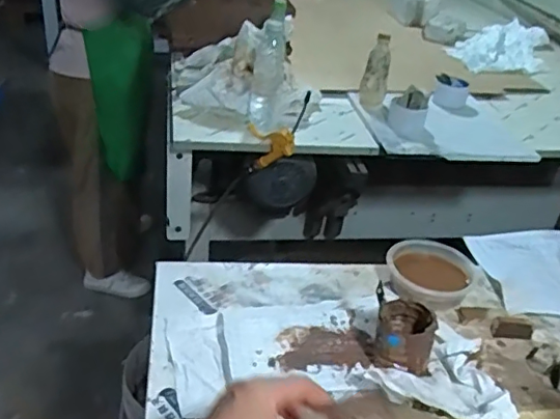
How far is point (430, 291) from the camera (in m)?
0.842
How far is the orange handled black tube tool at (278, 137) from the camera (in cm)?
119.3
